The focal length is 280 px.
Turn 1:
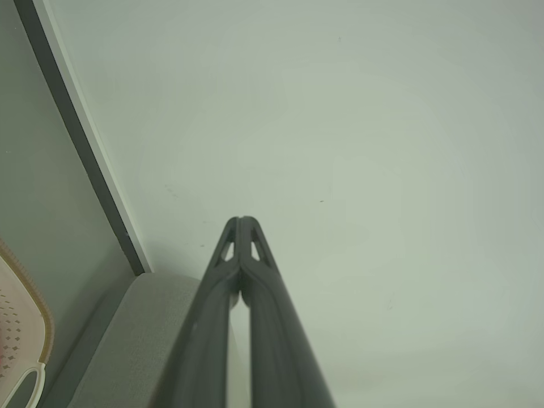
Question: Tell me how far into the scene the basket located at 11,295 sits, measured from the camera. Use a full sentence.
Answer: The depth at the basket located at 11,295 is 30.7 cm.

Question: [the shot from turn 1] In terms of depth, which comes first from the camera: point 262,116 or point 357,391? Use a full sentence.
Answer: For point 262,116 versus point 357,391, closer to the camera is point 262,116.

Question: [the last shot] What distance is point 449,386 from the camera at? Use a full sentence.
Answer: The image puts point 449,386 at a depth of 105.8 cm.

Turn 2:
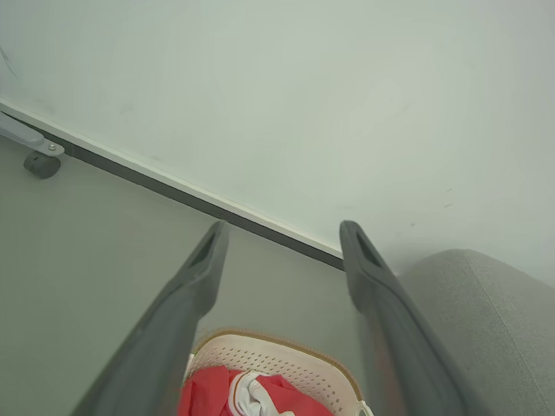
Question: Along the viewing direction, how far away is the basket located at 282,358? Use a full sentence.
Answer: The camera sees the basket located at 282,358 at a depth of 46.1 cm.

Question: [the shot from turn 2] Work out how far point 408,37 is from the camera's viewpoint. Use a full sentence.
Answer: Point 408,37 is at a depth of 50.3 cm.

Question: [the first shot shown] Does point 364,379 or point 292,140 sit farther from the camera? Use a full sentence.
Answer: Comparing point 292,140 and point 364,379, the more distant object is point 364,379.

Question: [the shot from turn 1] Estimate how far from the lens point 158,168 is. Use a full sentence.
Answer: Point 158,168 sits 62.2 cm from the camera.

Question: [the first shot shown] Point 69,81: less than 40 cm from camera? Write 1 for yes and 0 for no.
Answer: 0

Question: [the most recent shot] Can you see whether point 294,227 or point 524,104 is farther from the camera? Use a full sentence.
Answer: Of the two, point 294,227 and point 524,104, the farther is point 294,227.

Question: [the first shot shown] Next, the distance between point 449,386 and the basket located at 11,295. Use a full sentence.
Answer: The vector from point 449,386 to the basket located at 11,295 has a length of 139.0 cm.

